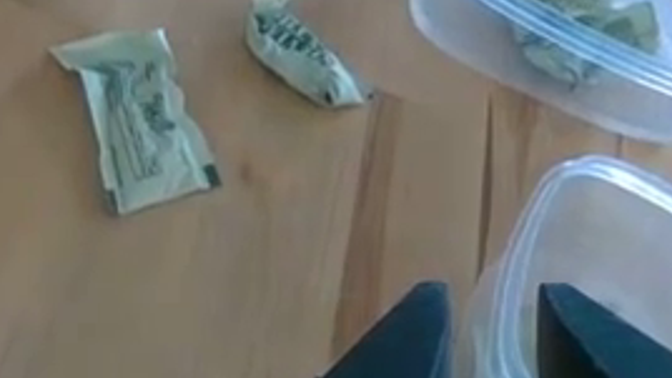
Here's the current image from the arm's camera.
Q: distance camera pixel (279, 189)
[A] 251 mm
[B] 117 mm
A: [A]
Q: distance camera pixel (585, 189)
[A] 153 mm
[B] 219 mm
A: [B]
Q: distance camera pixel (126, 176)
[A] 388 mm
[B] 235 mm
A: [B]
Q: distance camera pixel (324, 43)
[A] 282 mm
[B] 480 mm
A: [A]
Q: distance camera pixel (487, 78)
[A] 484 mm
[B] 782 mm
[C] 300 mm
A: [C]
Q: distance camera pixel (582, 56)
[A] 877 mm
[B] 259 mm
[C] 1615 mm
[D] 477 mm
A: [B]
